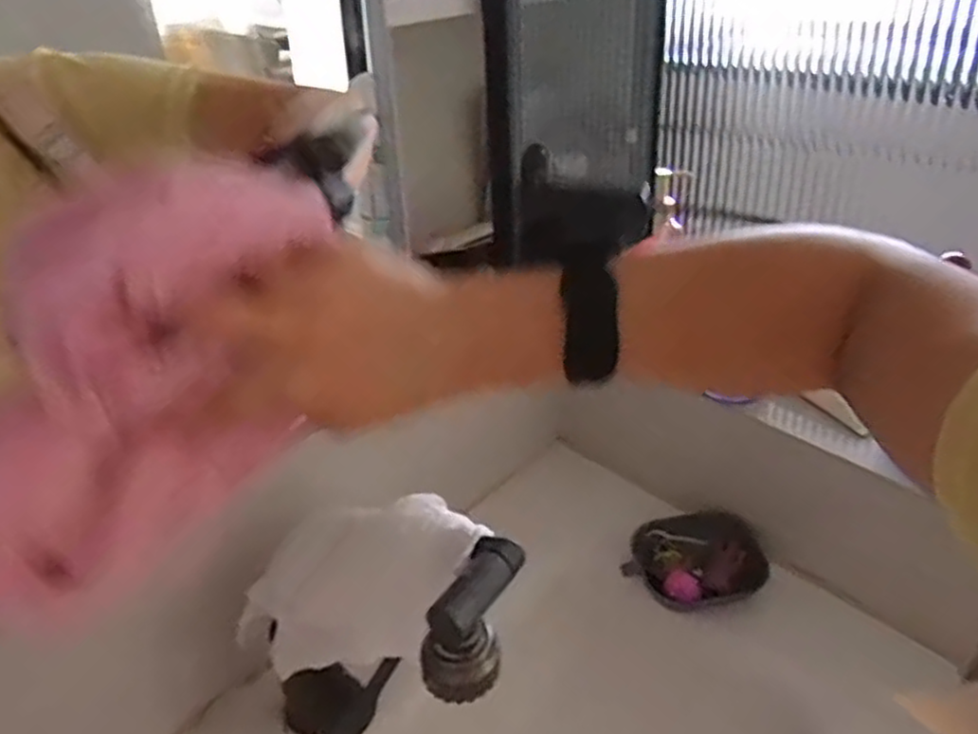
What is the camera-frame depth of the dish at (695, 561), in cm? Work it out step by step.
Edge pixels: (621, 572), (762, 547)
True span across the view ≈ 13.8 cm
Span in pixels = √((762 - 621)² + (572 - 547)²) = 143 px
Focal length ≈ 730 px
Depth = focal length · true span / span in pixels = 730 · 13.8 / 143 = 70.4 cm
